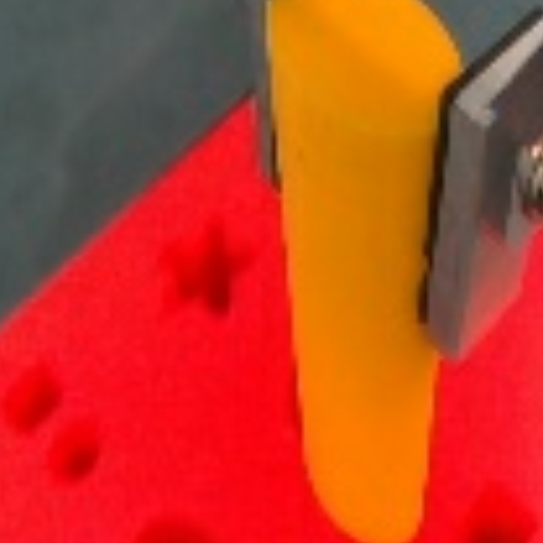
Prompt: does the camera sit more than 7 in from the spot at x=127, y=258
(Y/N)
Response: Y

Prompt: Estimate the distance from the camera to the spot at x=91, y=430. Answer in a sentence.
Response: I'd estimate 10.9 in.

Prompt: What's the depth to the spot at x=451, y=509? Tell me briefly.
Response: Looks like 9.4 in.

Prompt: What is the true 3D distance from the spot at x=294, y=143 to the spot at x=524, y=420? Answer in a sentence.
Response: The distance is about 6.1 in.

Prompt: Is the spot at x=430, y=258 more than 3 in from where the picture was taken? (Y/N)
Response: Y

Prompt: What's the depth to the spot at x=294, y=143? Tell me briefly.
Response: About 5.0 in from the camera.

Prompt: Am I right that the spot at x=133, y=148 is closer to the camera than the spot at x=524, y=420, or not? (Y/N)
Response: N

